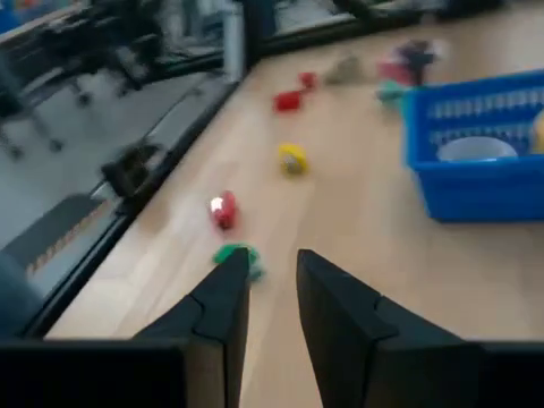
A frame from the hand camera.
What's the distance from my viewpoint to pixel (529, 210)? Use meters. Approximately 0.242 meters.
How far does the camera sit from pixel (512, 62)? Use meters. Approximately 0.427 meters.
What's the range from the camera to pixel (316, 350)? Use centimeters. Approximately 8.9 centimeters.
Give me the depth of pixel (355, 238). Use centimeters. Approximately 27.9 centimeters.
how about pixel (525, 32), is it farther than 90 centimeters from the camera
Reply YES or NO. NO.
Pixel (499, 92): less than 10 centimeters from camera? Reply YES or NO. NO.
